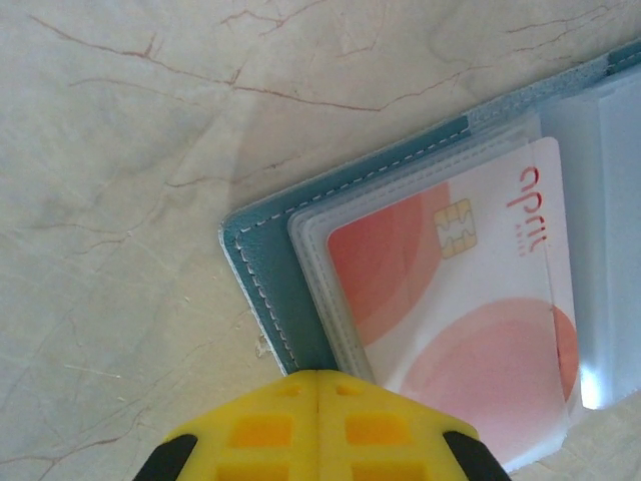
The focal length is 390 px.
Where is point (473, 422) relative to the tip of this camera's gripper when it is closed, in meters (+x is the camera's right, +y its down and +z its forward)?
(0.040, 0.011, 0.008)

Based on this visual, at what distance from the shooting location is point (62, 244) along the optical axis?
69 millimetres

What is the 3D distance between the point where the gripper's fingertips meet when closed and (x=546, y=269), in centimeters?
6.1

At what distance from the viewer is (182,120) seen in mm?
70

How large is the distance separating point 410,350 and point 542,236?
0.131 feet

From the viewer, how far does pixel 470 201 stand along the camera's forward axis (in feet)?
0.268

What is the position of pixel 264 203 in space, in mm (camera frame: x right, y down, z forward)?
(-10, -7, 76)

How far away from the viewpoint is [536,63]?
93mm

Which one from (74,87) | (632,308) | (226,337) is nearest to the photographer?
(74,87)

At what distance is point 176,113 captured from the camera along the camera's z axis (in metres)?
0.070

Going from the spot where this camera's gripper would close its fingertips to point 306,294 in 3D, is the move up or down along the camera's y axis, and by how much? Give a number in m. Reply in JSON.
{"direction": "up", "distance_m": 0.024}

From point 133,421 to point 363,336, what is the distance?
5.2cm

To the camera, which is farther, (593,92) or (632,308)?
(632,308)

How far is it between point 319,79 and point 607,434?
17.0 centimetres

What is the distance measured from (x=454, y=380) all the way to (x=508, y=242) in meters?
0.035

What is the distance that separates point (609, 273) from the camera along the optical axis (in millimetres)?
102

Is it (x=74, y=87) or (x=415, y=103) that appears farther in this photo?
(x=415, y=103)

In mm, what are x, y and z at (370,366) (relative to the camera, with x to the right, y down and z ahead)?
(12, 28, 87)

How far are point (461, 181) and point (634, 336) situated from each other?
81 mm

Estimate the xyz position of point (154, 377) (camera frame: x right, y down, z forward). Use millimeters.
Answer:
(-33, 28, 82)

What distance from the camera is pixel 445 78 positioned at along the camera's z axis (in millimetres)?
86

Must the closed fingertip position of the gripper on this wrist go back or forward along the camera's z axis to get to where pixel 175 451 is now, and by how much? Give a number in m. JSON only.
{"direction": "back", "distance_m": 0.034}

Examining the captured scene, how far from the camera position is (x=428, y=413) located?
0.068 m

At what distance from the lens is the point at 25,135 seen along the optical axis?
63mm

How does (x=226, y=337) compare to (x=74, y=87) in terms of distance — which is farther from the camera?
(x=226, y=337)

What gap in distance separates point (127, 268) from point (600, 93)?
0.353 ft

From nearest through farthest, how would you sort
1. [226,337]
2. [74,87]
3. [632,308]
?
1. [74,87]
2. [226,337]
3. [632,308]
